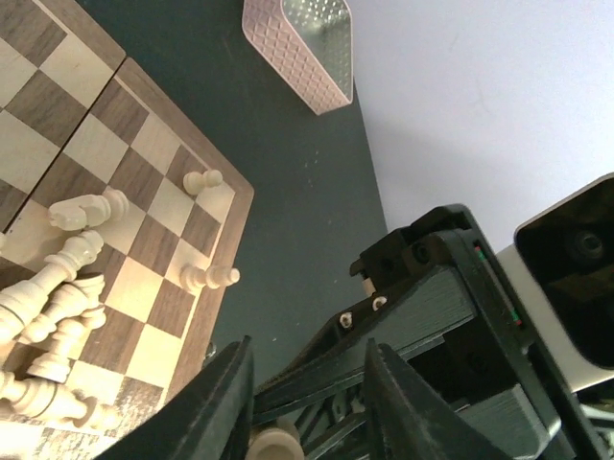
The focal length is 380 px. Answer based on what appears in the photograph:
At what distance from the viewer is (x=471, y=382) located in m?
0.12

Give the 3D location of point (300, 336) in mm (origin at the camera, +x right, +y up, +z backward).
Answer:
(-9, -115, -415)

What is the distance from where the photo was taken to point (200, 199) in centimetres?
27.8

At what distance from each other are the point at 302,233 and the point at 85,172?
27.1cm

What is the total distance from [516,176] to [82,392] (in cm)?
68.1

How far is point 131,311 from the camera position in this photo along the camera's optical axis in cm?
21.9

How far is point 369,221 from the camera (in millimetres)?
647

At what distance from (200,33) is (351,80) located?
24.2cm

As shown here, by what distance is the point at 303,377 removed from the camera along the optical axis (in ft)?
0.33

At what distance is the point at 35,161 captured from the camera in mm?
184

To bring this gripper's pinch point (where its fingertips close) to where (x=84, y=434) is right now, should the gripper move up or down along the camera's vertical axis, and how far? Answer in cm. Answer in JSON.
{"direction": "down", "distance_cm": 6.9}

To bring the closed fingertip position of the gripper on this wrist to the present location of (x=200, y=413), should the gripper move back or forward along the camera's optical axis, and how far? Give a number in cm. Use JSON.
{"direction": "back", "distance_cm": 3.8}

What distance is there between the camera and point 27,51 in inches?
7.37

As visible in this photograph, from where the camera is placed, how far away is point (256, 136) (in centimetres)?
39.3

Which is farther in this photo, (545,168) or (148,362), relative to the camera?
(545,168)

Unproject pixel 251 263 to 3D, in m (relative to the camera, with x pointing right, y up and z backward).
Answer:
(-0.054, -0.029, -0.359)

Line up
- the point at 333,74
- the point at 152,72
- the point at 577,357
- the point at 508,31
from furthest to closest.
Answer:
the point at 508,31, the point at 333,74, the point at 152,72, the point at 577,357

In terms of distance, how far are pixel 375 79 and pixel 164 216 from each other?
22.69 inches

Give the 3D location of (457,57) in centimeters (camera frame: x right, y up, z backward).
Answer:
(25.3, 30.0, -63.7)

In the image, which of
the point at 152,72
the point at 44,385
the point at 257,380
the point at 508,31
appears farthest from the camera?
the point at 508,31

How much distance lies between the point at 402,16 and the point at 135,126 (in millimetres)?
591

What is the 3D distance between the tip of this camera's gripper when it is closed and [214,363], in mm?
28

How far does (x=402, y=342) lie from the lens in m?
0.11

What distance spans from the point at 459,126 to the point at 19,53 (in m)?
0.64

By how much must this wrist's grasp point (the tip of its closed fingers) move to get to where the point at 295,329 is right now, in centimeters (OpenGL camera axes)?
(-1.5, -7.2, -31.2)

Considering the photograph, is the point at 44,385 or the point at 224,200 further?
the point at 224,200

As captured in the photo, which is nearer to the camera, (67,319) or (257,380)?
(67,319)
